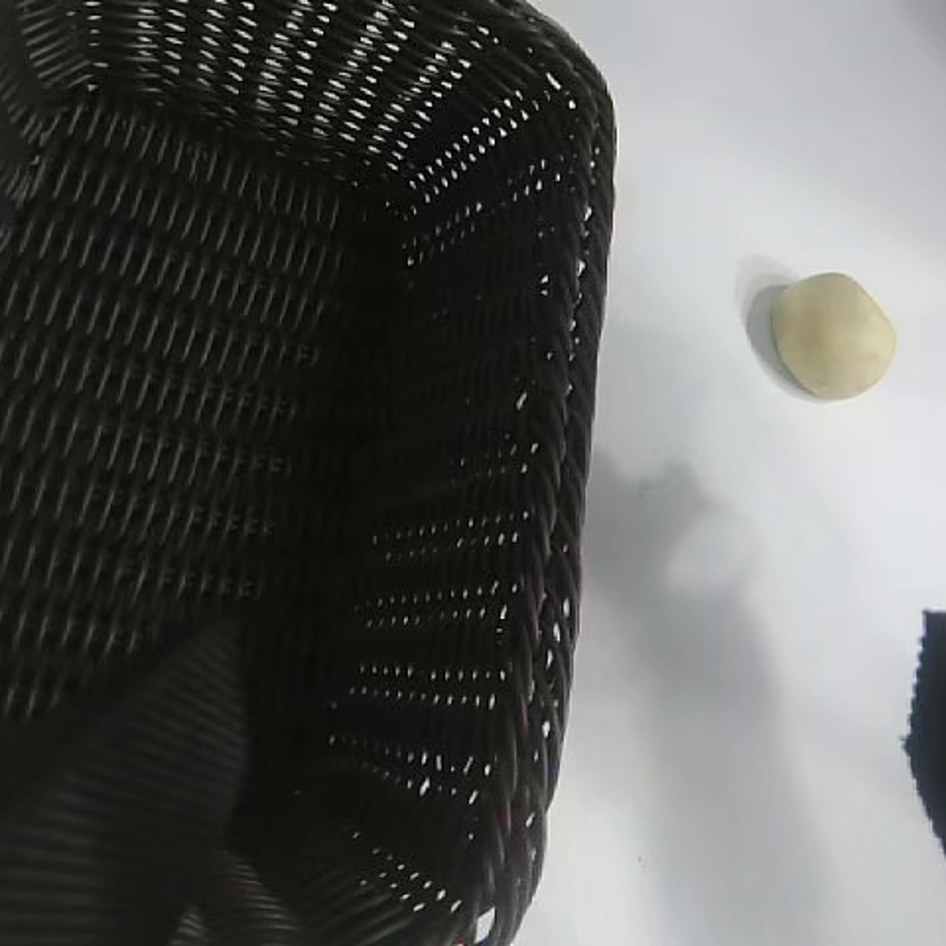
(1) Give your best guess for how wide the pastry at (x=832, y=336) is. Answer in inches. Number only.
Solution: 3.1
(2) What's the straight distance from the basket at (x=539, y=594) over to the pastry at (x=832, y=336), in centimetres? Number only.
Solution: 36.6
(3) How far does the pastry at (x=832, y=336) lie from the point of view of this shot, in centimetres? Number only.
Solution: 60.8
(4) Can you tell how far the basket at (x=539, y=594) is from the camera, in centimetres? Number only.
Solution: 29.8
